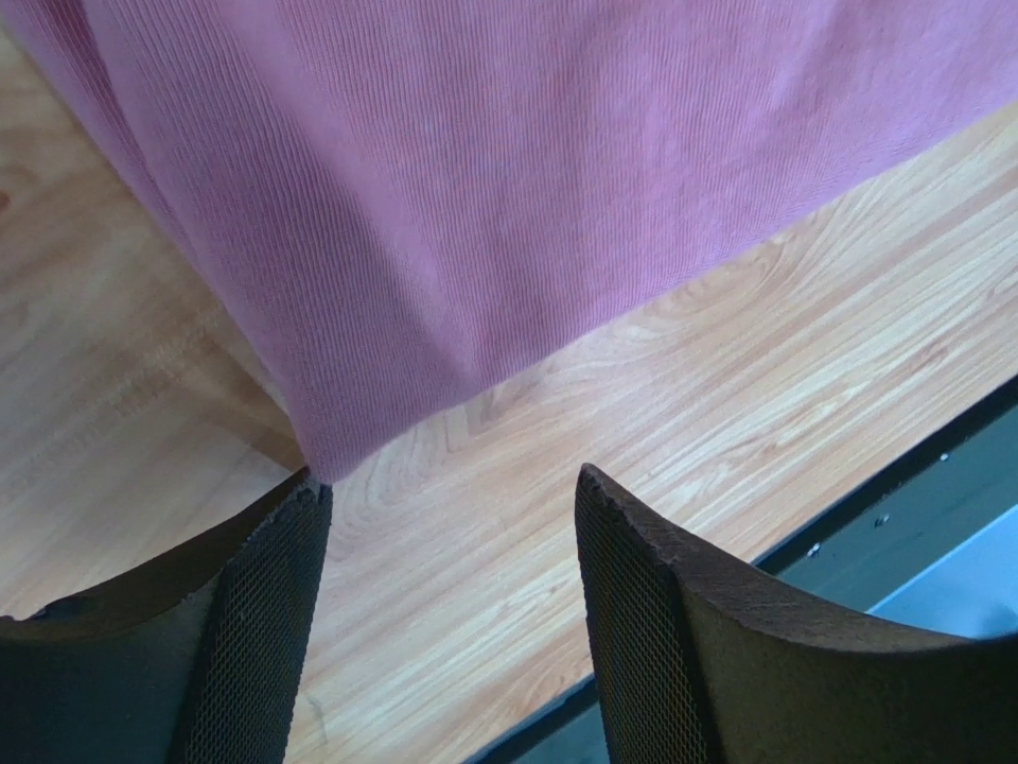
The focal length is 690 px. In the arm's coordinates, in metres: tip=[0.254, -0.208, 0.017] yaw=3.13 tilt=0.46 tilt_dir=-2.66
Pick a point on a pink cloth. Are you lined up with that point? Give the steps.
Pink cloth: pixel (435, 173)
Where the gripper would land: (425, 438)
Offset right in the image ~ -0.002 m
Offset up in the image ~ 0.068 m
Image right, in the arm's axes = (cos(yaw), sin(yaw)) = (cos(3.13), sin(3.13)) = (-1.000, 0.012)
Image up, in the arm's axes = (-sin(yaw), cos(yaw)) = (-0.012, -1.000)
Move = offset right * image right + offset up * image up = -0.002 * (-1.000, 0.012) + 0.068 * (-0.012, -1.000) = (0.001, -0.068) m
Target = tip + move = (0.254, -0.208) + (0.001, -0.068) = (0.255, -0.276) m
Length of the move = sqrt(0.001**2 + (-0.068)**2) = 0.068 m
Lined up (within 0.02 m)? 0.068 >= 0.02, so no
